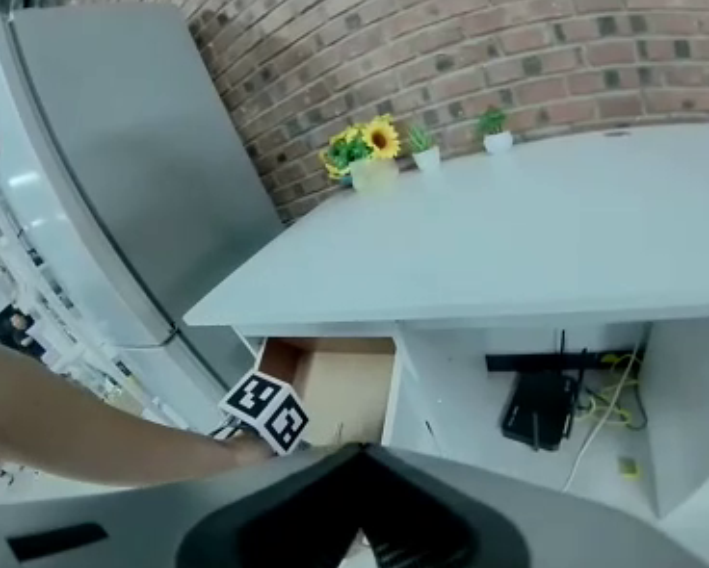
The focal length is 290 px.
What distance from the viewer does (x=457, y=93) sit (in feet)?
1.967

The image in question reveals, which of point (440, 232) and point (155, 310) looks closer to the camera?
point (440, 232)

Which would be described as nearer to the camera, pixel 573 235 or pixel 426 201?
pixel 573 235

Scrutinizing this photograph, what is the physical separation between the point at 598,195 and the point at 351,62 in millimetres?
647

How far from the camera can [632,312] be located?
0.150 m

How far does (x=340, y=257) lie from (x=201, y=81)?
0.745 meters

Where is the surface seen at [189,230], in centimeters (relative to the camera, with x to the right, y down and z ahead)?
(-39.2, -13.3, 64.7)

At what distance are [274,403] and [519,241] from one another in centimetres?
31.4

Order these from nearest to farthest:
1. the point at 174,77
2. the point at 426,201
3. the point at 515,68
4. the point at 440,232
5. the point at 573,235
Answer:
the point at 573,235 < the point at 440,232 < the point at 426,201 < the point at 515,68 < the point at 174,77

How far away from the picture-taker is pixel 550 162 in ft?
1.365

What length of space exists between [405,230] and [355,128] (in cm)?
43.3

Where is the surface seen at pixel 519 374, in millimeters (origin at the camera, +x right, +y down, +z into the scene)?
(567, 304, 889)

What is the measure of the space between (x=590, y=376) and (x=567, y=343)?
144mm

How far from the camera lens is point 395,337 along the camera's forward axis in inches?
14.06

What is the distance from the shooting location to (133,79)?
52.4 centimetres

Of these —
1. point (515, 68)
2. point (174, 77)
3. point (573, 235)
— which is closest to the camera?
point (573, 235)

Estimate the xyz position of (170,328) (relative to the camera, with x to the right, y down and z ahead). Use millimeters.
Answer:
(-397, 90, 568)

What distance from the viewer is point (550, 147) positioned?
0.501 m

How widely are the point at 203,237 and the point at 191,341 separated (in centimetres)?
25.4

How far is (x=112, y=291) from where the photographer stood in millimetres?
491

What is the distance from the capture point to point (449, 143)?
67.2 cm

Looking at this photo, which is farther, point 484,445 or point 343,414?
point 484,445

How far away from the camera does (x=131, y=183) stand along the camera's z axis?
52.8cm
